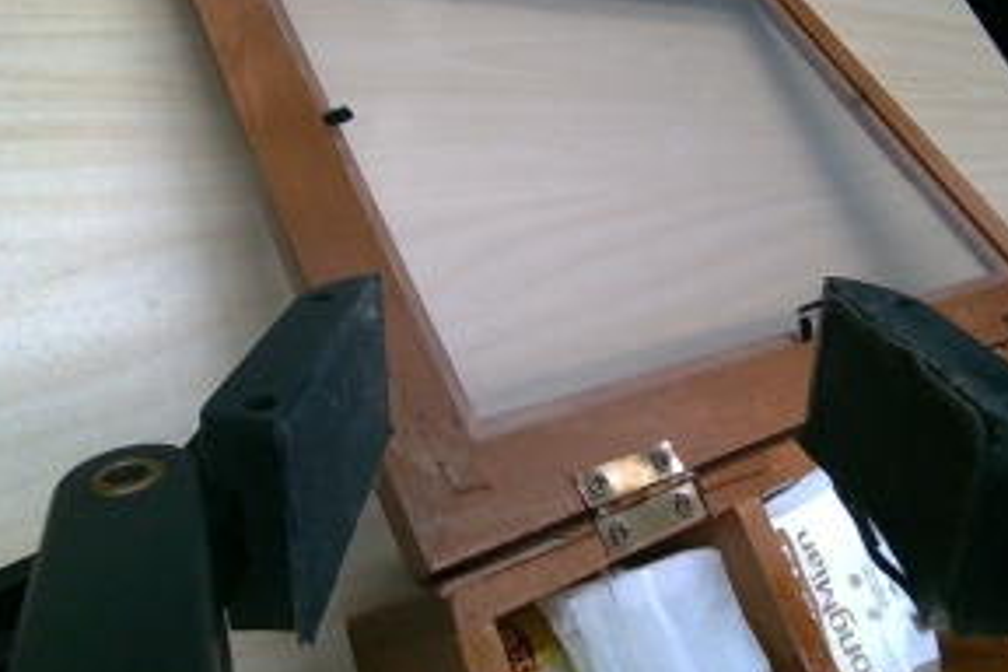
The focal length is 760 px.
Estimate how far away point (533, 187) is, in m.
0.228
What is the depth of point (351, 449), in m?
0.083
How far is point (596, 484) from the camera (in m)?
0.135
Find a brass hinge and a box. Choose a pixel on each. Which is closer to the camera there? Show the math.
Brass hinge: at (638, 491), depth ≈ 13.7 cm
Box: at (572, 127), depth ≈ 24.8 cm
Depths: 13.7 < 24.8
Closer to the camera: brass hinge
